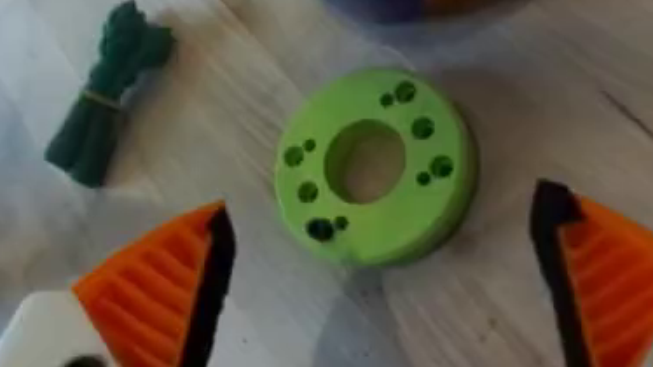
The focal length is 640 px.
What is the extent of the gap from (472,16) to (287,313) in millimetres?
163

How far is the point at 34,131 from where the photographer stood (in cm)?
39.5

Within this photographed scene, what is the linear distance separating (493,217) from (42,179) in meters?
0.261

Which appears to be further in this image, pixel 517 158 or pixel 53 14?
pixel 53 14

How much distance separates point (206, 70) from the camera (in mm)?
354

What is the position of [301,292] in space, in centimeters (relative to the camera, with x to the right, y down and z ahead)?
(-1.1, 5.0, 29.2)

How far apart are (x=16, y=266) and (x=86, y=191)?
59 mm

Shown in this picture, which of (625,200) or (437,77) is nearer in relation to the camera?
(625,200)

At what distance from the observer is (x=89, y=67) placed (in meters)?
0.392

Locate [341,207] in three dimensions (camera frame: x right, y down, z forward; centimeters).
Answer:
(0.7, 1.0, 27.3)

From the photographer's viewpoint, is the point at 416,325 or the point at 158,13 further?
the point at 158,13

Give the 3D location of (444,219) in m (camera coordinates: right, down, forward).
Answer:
(0.048, 0.015, 0.258)

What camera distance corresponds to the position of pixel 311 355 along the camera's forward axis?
281 millimetres

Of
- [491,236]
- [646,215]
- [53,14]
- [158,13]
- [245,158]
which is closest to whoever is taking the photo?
[646,215]

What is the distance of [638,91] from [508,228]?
0.254 feet

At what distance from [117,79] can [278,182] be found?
0.124 m

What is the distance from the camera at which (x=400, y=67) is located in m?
0.306

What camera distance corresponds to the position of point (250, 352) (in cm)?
29.3

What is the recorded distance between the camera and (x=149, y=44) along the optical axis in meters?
0.358

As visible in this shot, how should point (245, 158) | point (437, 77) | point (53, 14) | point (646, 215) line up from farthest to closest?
point (53, 14) > point (245, 158) > point (437, 77) > point (646, 215)

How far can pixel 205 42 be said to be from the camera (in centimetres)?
36.1

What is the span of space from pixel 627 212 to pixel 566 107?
0.170ft

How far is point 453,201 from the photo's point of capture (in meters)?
0.258
